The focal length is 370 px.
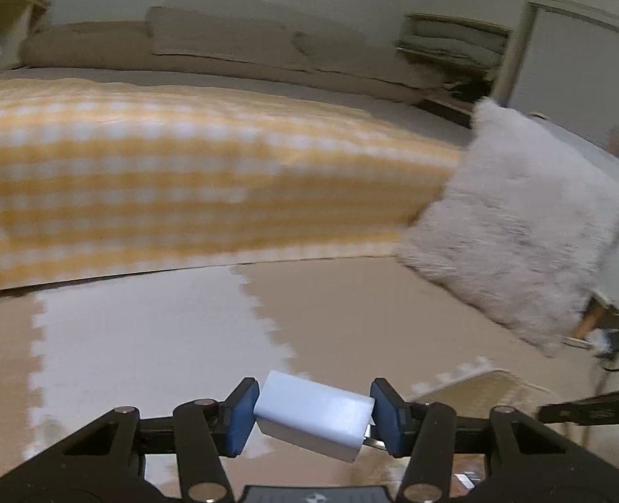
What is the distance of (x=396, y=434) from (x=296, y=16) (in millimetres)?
2093

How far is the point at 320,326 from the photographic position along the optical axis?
0.467 metres

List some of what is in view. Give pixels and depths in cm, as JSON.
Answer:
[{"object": "white charger block", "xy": [314, 415], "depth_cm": 12.5}, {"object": "cream lattice basket", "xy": [477, 387], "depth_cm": 32.0}]

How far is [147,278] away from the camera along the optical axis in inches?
18.32

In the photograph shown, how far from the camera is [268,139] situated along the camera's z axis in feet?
1.457

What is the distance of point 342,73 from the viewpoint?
63.79 inches

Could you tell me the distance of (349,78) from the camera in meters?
1.652

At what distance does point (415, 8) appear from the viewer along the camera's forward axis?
1848 mm

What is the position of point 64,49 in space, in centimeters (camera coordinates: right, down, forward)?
(-91.2, -80.8, 99.1)

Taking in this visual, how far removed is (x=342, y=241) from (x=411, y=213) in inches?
5.97

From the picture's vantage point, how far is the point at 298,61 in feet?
5.084

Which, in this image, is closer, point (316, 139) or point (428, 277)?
point (316, 139)

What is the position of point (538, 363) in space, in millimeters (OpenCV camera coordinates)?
(390, 177, 510)

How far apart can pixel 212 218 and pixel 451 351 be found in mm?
383

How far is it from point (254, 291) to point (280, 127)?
0.225m

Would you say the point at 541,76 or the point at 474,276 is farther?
the point at 541,76

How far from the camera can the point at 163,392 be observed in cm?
32.0

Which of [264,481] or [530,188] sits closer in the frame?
[264,481]
